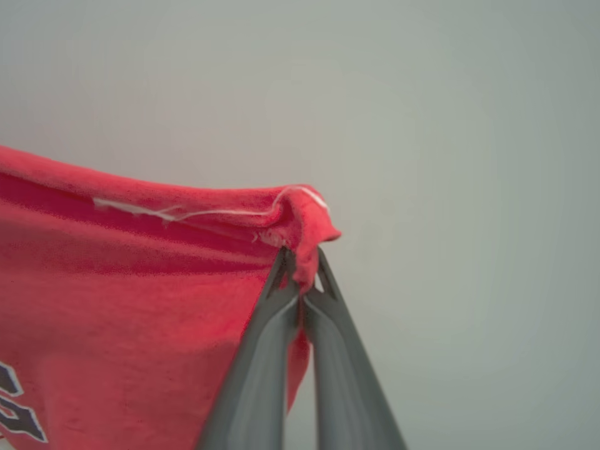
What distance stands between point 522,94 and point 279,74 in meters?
0.133

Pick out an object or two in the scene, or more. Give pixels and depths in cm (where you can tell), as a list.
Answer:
- garment (78,280)
- pale plain wall (453,124): 16.7 cm

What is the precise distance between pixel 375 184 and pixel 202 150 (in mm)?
107

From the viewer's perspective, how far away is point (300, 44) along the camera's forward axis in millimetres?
161

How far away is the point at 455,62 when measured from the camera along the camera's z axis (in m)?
0.162

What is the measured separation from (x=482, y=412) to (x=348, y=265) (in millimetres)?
172

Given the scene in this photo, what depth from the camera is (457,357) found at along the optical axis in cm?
22.8

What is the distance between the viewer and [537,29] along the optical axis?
0.567 feet

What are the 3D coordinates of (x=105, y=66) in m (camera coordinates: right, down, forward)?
(-0.114, -0.094, 0.174)

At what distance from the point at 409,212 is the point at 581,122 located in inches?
4.56

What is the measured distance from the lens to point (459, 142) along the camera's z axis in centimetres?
17.0

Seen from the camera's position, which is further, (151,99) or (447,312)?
(447,312)

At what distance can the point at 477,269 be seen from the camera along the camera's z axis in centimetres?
19.9

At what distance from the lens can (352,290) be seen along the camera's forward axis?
0.214 m

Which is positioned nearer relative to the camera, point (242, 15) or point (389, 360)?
point (242, 15)

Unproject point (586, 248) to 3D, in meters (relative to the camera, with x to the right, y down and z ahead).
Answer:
(0.177, 0.015, 0.190)

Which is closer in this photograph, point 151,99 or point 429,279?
point 151,99

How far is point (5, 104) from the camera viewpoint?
189 mm
